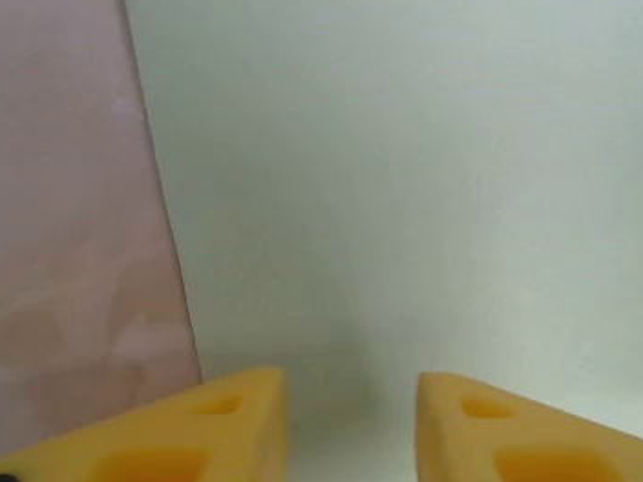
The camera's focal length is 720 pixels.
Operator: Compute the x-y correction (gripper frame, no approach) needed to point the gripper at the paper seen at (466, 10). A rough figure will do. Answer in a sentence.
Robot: Pointing the fingers straight at the paper calls for a shift of 2 centimeters to the right and 4 centimeters up.
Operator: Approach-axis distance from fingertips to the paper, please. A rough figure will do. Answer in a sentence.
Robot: Projected onto the approach axis, the distance from the fingertips to the paper comes to 4 centimeters.
